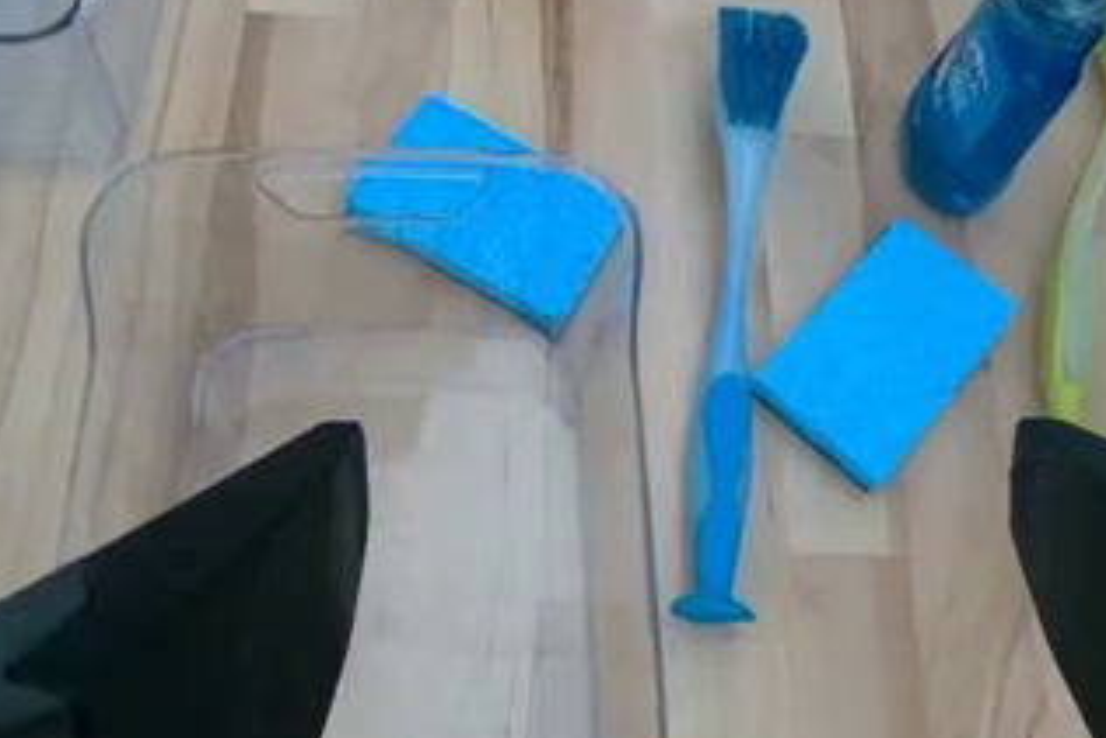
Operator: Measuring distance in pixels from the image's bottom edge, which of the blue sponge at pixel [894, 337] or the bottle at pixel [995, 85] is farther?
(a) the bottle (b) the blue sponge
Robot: (a) the bottle
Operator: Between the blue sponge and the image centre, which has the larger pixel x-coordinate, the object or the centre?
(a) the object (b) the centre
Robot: (a) the object
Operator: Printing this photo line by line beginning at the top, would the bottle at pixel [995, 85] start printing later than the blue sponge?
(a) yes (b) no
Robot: (b) no
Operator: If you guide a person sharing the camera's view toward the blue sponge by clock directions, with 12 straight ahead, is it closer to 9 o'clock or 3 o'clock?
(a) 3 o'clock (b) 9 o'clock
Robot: (a) 3 o'clock
